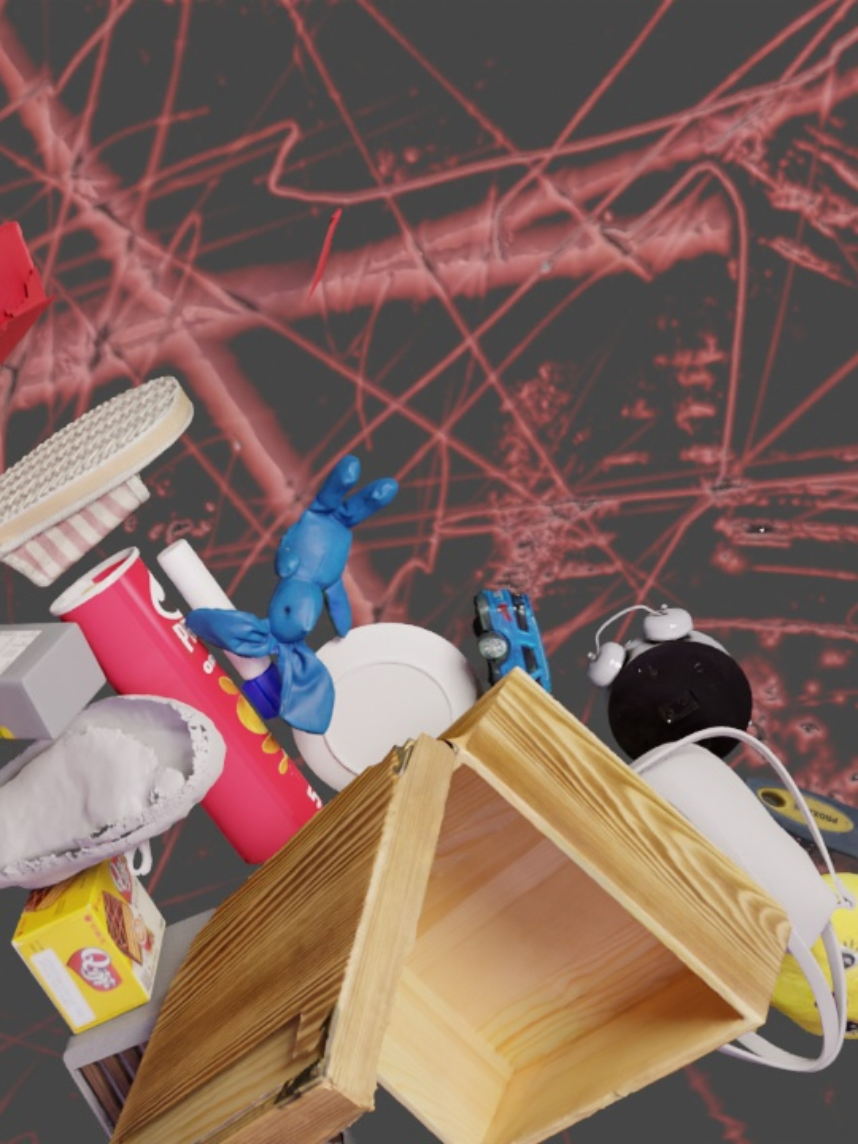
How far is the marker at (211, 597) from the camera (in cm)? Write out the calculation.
Opposite edges: (166, 545), (278, 714)
Physical size across the line of sight: about 13.7 cm
Size in the image = sqrt((278 - 166)^2 + (714 - 545)^2) = 203 px
Focal length: about 1460 px
Distance from the camera = focal length * physical size / size in the image = 1460 * 13.7 / 203 = 98.5 cm
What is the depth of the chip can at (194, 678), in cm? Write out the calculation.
Opposite edges: (86, 572), (290, 837)
Physical size across the line of sight: about 22.4 cm
Size in the image = sqrt((290 - 86)^2 + (837 - 572)^2) = 334 px
Distance from the camera = focal length * physical size / size in the image = 1460 * 22.4 / 334 = 97.9 cm
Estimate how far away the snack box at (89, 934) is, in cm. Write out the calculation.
Opposite edges: (62, 881), (128, 1012)
Physical size across the line of sight: about 10.2 cm
Size in the image = sqrt((128 - 62)^2 + (1012 - 881)^2) = 147 px
Distance from the camera = focal length * physical size / size in the image = 1460 * 10.2 / 147 = 101.3 cm
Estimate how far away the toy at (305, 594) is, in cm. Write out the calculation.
Opposite edges: (349, 454), (272, 719)
Physical size across the line of sight: about 17.9 cm
Size in the image = sqrt((349 - 272)^2 + (719 - 454)^2) = 276 px
Distance from the camera = focal length * physical size / size in the image = 1460 * 17.9 / 276 = 94.7 cm
